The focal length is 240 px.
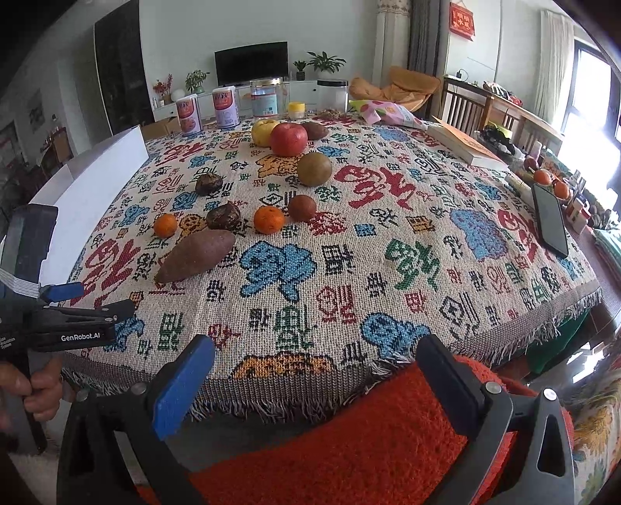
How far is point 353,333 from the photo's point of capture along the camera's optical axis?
7.23 inches

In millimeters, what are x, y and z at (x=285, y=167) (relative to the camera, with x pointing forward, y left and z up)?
(359, 47, 160)

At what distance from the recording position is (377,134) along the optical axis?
484 mm

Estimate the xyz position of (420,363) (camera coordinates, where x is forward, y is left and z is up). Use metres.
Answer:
(0.098, -0.050, -0.045)

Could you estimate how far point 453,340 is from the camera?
17.1 cm

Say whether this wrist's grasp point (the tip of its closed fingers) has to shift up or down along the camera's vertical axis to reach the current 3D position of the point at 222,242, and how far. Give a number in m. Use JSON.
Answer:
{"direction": "up", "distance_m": 0.060}

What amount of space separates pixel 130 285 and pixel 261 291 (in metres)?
0.159

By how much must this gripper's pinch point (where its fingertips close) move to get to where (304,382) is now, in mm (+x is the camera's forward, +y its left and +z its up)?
(31, 8, -47)

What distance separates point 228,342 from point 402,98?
82.36 inches

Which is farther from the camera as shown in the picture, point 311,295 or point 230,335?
point 311,295

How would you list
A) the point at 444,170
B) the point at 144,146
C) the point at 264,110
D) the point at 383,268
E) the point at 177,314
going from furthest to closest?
the point at 264,110 > the point at 144,146 > the point at 444,170 > the point at 383,268 > the point at 177,314

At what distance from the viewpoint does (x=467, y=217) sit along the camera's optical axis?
11.11 inches

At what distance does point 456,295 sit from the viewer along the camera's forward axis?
20.4 centimetres

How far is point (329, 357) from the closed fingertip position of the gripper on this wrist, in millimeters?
53

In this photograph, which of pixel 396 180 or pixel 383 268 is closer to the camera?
pixel 383 268

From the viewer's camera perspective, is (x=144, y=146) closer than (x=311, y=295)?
No

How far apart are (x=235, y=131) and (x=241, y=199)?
345 millimetres

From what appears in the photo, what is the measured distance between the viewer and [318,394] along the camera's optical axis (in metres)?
0.158

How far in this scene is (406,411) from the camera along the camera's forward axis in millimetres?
111

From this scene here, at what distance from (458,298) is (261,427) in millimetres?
213

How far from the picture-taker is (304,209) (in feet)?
0.831

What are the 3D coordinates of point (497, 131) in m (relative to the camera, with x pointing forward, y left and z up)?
(0.643, -0.754, 0.557)

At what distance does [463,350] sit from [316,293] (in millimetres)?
142

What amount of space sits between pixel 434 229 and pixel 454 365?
0.222m

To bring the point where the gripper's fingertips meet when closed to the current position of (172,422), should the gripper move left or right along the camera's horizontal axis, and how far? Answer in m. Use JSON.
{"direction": "left", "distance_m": 0.051}

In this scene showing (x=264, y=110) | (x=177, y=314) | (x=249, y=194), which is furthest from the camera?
(x=264, y=110)

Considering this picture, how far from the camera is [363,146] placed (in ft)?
1.394
